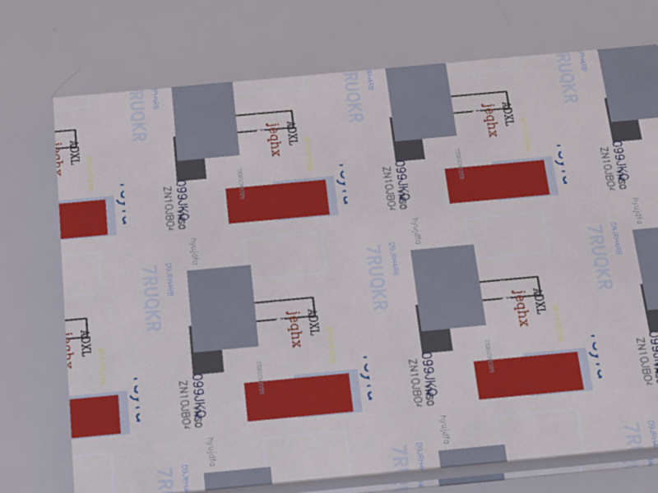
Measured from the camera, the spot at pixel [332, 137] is 64.9 cm away.
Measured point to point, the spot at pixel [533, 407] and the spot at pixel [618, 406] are 2.1 cm apart.
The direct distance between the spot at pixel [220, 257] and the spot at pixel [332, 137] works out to 4.6 cm.
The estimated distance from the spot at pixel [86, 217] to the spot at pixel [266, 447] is 8.1 cm.
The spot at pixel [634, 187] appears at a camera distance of 64.1 cm.
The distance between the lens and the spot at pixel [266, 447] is 60.3 cm.
